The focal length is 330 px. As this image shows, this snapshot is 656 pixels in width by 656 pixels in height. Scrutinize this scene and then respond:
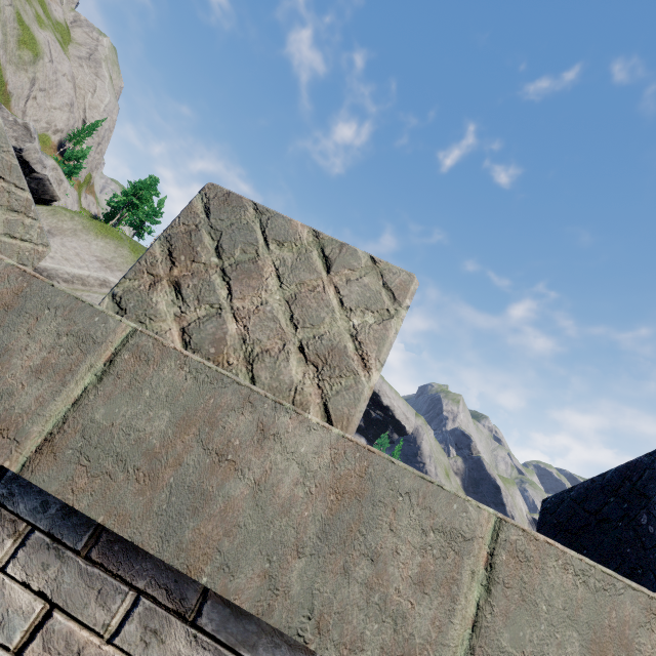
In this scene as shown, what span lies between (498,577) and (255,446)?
2.66 feet

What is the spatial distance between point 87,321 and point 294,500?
3.05 ft

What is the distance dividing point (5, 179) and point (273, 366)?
8.63ft

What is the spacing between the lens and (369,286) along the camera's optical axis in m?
1.71

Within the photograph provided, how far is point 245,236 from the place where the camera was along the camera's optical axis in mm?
1768

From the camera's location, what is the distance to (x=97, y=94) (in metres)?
63.1

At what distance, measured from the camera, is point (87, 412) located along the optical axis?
1.03m

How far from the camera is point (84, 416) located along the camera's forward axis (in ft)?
3.36

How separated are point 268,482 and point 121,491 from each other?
42cm

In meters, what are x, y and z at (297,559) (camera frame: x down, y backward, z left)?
(0.66, -0.93, 0.09)

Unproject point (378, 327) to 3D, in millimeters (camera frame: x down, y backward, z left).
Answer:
(-3, -1628, -252)

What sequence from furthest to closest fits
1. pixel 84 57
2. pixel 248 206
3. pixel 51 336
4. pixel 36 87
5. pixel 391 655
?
pixel 84 57
pixel 36 87
pixel 248 206
pixel 51 336
pixel 391 655

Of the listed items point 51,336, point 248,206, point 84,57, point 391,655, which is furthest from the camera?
point 84,57

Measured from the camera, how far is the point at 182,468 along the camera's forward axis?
0.99m

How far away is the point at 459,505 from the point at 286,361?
879 mm

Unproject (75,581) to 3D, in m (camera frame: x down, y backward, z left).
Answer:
(0.72, -0.94, 0.72)

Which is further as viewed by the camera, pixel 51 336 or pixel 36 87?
pixel 36 87

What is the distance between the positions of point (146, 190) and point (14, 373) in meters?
56.2

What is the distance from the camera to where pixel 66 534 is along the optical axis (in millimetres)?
978

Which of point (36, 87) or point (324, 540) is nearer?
point (324, 540)

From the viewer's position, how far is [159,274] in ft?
5.37

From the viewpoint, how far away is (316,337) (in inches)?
62.1

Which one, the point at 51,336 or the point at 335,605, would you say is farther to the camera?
the point at 51,336
